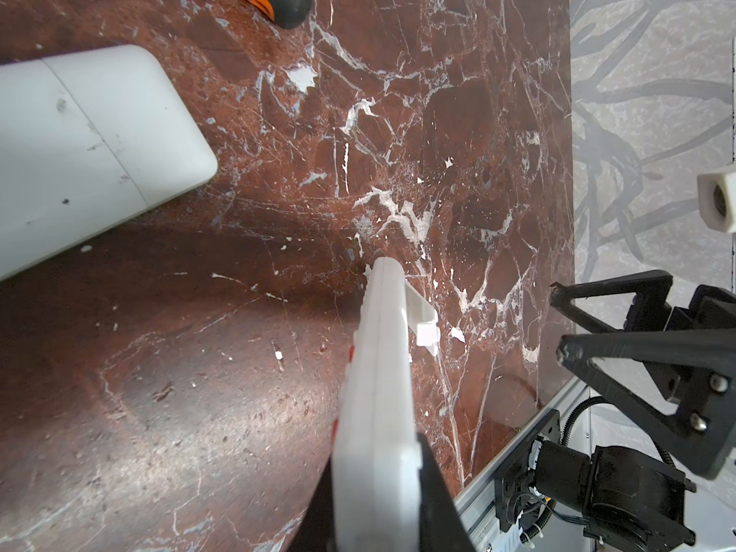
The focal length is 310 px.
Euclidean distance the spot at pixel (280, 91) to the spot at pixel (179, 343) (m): 0.141
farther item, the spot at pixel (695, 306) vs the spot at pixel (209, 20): spot at pixel (695, 306)
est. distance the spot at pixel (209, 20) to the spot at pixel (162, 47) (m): 0.030
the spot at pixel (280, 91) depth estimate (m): 0.185
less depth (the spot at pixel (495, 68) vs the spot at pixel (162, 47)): spot at pixel (162, 47)
